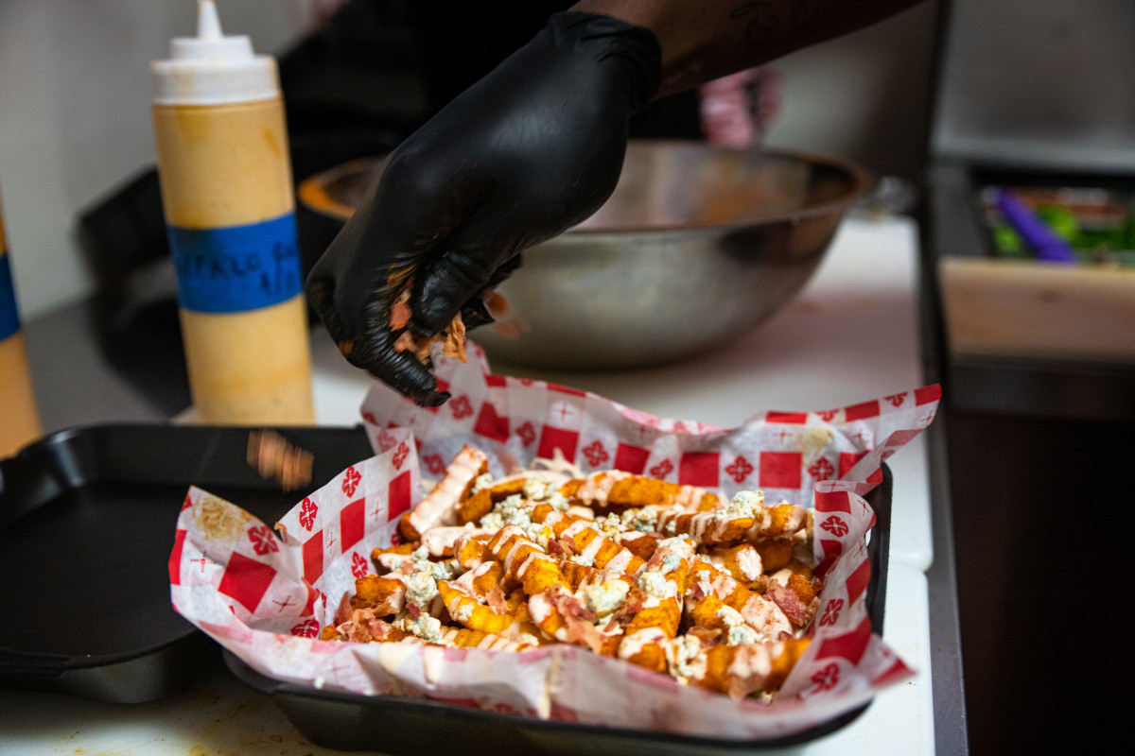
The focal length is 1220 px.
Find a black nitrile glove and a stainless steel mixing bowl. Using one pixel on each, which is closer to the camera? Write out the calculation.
Black nitrile glove: at (483, 189), depth ≈ 47.1 cm
Stainless steel mixing bowl: at (657, 254), depth ≈ 62.2 cm
Compare the depths: 47.1 < 62.2
Answer: black nitrile glove
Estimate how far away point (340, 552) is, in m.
0.497
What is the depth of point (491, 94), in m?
0.472
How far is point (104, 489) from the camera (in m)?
0.572
